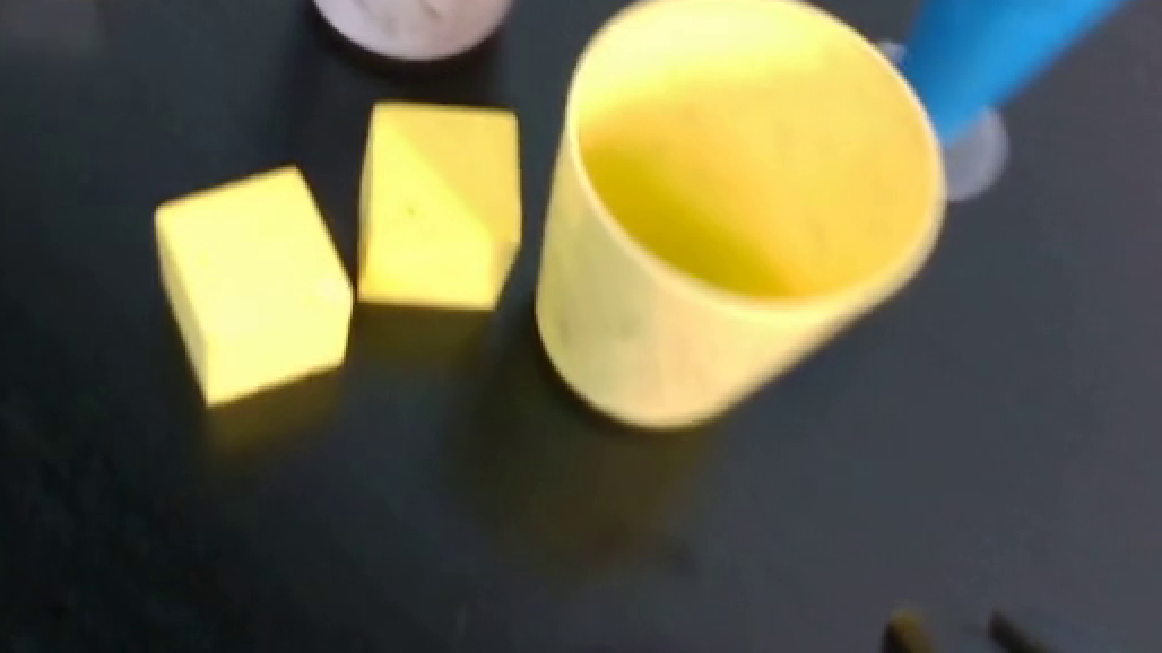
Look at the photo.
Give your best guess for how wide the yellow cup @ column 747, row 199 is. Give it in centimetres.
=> Approximately 10.0 cm.
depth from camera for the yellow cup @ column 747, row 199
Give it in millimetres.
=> Depth: 366 mm.
